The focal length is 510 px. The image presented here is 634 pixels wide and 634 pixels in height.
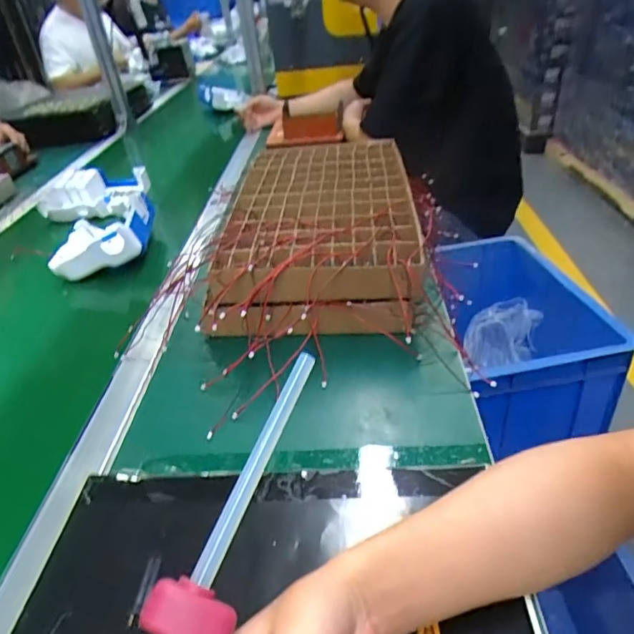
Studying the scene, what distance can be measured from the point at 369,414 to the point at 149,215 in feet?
1.944

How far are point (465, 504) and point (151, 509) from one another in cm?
26.0

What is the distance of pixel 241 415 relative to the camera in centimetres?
51.3

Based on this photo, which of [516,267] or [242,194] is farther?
[516,267]

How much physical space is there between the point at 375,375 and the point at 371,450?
0.357 ft

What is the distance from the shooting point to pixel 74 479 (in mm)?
463

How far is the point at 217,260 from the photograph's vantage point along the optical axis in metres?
0.601

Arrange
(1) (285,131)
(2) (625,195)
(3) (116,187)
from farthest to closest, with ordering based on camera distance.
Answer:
(2) (625,195), (1) (285,131), (3) (116,187)

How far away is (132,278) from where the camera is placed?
819 mm

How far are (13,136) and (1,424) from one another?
801 millimetres

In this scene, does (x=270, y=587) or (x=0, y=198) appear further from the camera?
(x=0, y=198)

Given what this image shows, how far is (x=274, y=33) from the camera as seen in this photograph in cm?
169.0

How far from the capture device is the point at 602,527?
0.335 metres

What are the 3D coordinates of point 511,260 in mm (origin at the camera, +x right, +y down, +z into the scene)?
(441, -129, 1153)

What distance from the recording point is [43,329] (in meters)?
1.012

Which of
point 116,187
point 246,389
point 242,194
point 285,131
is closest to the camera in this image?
point 246,389

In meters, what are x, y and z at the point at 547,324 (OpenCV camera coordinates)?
(0.467, 0.015, 1.031)

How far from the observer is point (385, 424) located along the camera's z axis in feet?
1.625

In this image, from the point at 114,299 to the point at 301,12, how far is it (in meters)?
1.226

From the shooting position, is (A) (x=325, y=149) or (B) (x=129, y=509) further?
(A) (x=325, y=149)

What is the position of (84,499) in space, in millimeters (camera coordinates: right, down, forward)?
(-203, 159, 443)

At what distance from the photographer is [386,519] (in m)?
0.409

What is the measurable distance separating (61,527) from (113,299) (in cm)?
44.8
